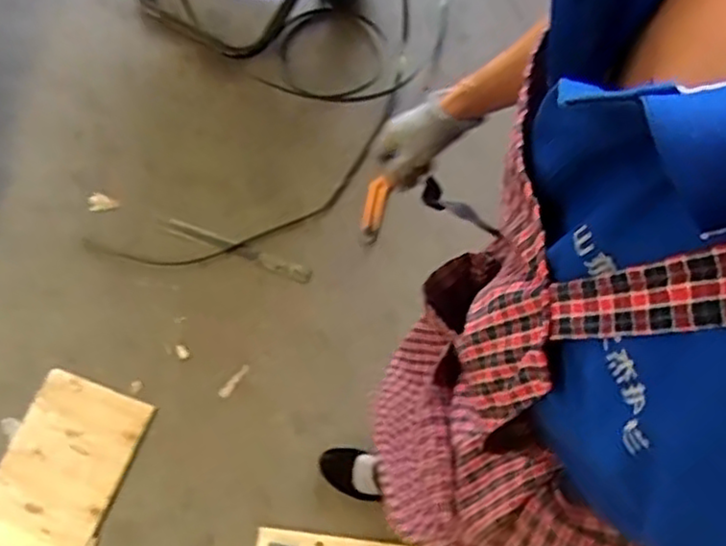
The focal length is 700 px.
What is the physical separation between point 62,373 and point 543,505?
1263 millimetres

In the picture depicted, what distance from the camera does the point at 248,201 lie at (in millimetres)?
1633

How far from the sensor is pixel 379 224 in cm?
161.8

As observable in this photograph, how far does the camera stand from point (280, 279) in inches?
61.94

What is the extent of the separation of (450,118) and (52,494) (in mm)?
1127

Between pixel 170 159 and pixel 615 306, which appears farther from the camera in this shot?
pixel 170 159

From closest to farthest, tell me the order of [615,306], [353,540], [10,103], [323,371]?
[615,306] → [353,540] → [323,371] → [10,103]

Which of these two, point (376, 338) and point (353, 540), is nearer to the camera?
point (353, 540)

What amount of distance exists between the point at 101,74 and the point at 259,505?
1.129 m

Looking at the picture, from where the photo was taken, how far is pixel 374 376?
1516 mm

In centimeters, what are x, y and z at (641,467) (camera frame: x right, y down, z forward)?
(9.2, 6.5, 23.3)

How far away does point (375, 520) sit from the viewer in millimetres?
1410

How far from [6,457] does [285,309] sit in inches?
24.73

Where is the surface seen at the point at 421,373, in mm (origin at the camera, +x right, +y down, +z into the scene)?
(72, 124, 868)

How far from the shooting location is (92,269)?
1525 millimetres

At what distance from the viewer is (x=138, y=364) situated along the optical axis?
4.846 ft

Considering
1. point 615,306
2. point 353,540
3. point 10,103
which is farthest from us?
point 10,103

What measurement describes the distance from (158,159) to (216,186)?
153 mm

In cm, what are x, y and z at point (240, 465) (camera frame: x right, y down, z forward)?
(-25.1, 39.4, 143.5)

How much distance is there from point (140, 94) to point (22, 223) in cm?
43.8

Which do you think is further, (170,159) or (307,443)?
(170,159)

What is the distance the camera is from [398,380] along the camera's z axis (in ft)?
2.894

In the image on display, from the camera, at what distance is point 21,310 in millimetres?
1479
